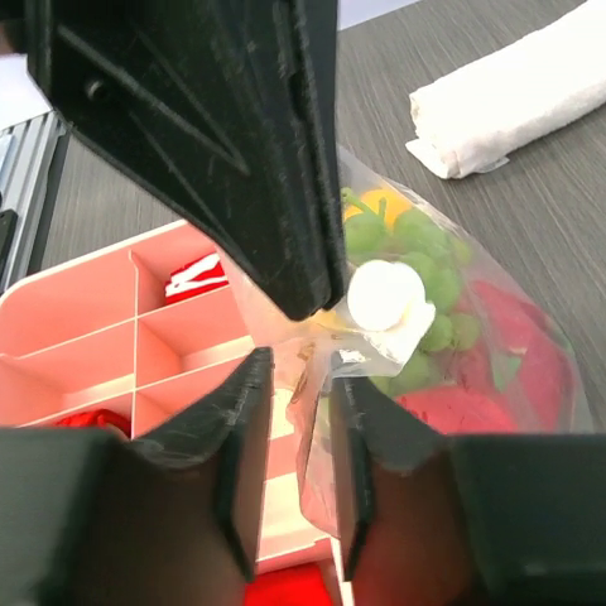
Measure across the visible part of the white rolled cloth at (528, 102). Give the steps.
Real size ≈ 7.9 cm
Edges: (501, 50), (545, 135)
Size in pixels = sqrt((545 - 501)^2 + (135 - 50)^2) = 96 px
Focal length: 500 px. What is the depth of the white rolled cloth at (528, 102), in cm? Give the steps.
Depth = focal length * real size / size in pixels = 500 * 7.9 / 96 = 41.1 cm
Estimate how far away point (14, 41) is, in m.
0.11
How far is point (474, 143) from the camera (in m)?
0.40
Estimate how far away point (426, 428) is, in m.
0.09
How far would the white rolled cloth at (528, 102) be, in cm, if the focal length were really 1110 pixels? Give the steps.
Depth = focal length * real size / size in pixels = 1110 * 7.9 / 96 = 91.3 cm
